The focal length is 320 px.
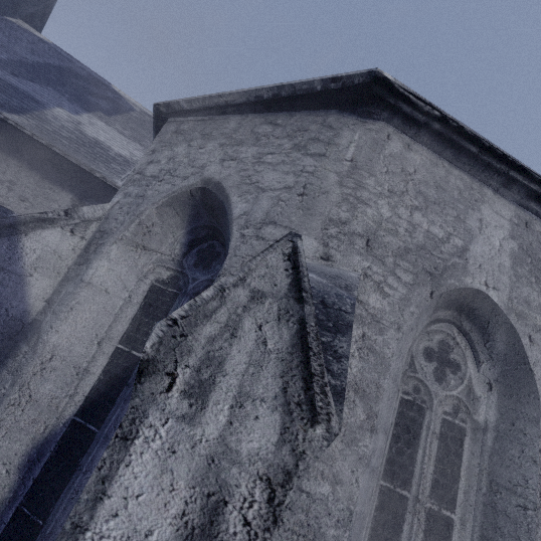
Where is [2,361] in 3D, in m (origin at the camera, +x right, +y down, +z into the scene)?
(-2.39, 0.80, 2.83)

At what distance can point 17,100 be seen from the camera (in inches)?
243

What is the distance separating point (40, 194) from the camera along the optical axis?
5792 millimetres

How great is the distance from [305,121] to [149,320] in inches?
97.2

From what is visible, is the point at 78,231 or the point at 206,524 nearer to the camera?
the point at 206,524

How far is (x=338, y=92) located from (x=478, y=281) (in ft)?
6.89

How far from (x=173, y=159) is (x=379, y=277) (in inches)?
98.8

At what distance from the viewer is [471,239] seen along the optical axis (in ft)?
9.53

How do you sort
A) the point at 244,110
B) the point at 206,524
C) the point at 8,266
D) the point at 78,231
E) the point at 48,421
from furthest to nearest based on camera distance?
the point at 244,110 > the point at 78,231 > the point at 8,266 > the point at 48,421 > the point at 206,524

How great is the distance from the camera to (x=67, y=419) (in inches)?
108

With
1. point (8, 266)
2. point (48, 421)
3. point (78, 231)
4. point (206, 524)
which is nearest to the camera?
point (206, 524)

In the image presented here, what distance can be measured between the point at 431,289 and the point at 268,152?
1870 mm

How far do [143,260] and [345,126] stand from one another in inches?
93.0

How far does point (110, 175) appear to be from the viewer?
6.19 meters

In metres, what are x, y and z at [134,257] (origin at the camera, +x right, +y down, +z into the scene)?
(-1.37, -0.14, 3.18)

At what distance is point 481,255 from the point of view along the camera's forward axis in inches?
114

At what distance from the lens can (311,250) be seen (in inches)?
95.5

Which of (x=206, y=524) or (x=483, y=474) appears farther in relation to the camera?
(x=483, y=474)

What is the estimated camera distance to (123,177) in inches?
260

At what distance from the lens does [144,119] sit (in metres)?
9.95

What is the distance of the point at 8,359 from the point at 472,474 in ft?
12.9

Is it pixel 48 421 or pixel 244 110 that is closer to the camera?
pixel 48 421

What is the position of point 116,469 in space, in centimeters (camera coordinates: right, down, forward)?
(-42, 54, 90)
